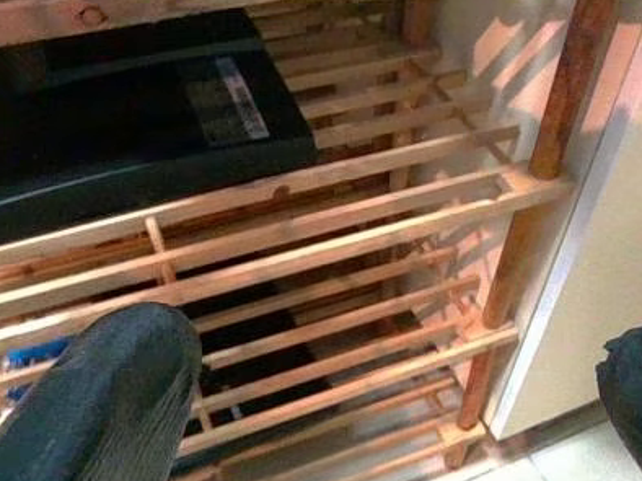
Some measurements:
Question: Say the depth of pixel column 523, row 66. (in cm) A rough figure will do. Spell it out.
Answer: Fifty centimetres

Question: what is distance between pixel column 468, row 36 and pixel column 572, row 465
(in cm) A rough figure will do. Spell it out.
Answer: Fifty-six centimetres

Question: Can you tell how far pixel column 572, row 465 is from the camera, in cm? A rough figure will do. Spell it out.
Answer: Eighty-one centimetres

Question: Range to pixel column 517, row 379, in cm? A rough figure will do. Spell it out.
Answer: Sixty-nine centimetres

Question: Quick one: depth of pixel column 137, row 201, in cm? A rough figure will do. Spell it out.
Answer: Forty-five centimetres

